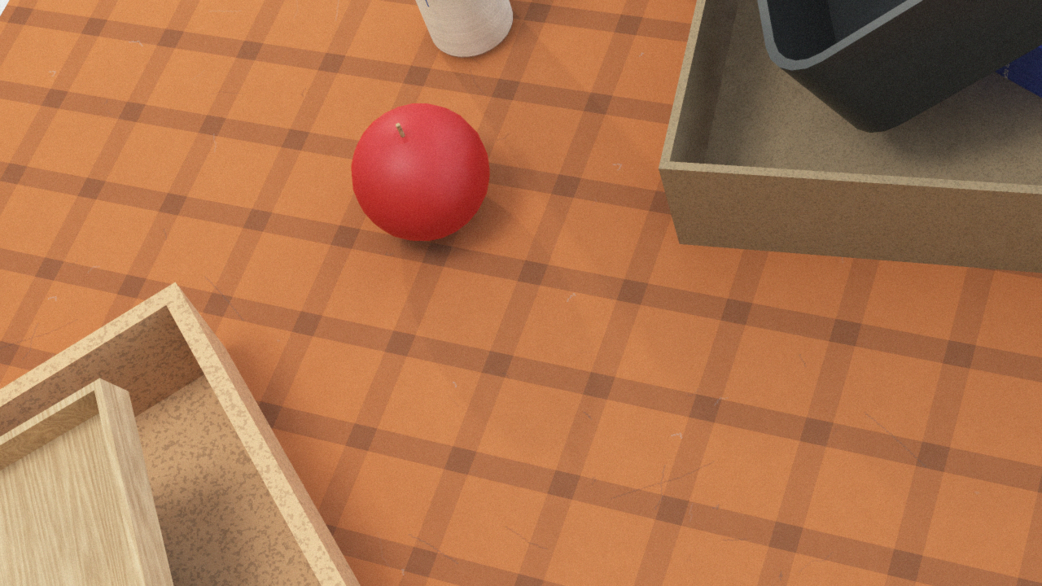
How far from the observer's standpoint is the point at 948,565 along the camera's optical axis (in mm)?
851

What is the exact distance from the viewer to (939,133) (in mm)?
974

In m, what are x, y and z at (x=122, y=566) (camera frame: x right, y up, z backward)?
(-0.193, -0.133, -0.848)

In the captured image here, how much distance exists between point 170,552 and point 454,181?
0.834 ft

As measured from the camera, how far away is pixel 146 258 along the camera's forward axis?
105.8cm

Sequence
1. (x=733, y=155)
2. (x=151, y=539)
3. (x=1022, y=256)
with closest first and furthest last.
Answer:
1. (x=151, y=539)
2. (x=1022, y=256)
3. (x=733, y=155)

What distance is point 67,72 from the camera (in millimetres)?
1152

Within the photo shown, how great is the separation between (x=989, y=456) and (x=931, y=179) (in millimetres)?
141

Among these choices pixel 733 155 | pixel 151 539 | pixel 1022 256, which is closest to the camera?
pixel 151 539

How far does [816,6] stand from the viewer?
97.8 centimetres

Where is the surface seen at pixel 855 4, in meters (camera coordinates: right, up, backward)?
(0.187, 0.161, -0.977)

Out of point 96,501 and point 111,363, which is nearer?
point 96,501

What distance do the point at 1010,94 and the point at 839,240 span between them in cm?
13.7

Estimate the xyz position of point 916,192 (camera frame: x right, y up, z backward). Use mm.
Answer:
(199, 51, -881)

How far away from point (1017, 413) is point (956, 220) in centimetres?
10.3

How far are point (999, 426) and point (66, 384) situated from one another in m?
0.491

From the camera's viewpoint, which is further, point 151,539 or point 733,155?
point 733,155

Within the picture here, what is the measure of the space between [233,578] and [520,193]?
0.901 ft

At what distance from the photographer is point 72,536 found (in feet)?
2.848

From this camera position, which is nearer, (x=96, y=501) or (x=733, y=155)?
(x=96, y=501)

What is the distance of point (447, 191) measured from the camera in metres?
0.966

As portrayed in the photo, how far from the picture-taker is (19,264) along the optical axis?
3.537 ft

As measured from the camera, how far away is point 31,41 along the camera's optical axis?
117.4 cm
